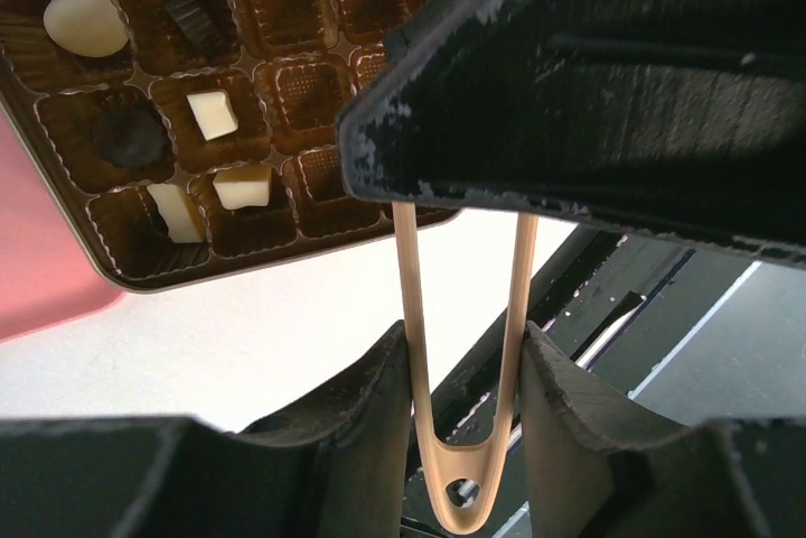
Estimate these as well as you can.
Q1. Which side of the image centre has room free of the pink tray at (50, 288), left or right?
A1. Right

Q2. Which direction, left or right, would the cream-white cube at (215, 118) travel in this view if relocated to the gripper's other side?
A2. Right

